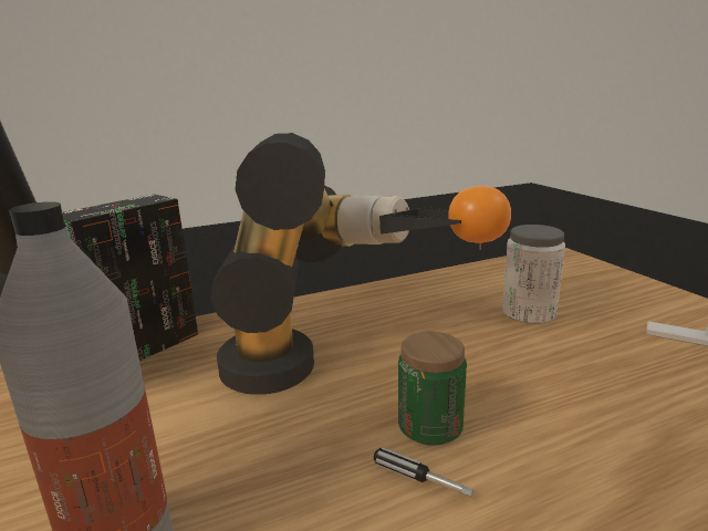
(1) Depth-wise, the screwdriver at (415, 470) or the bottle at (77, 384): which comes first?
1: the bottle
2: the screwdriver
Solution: 1
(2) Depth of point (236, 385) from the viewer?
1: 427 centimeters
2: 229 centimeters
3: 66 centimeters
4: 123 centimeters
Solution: 3
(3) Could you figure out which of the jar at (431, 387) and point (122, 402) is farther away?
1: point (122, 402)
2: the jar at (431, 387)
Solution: 2
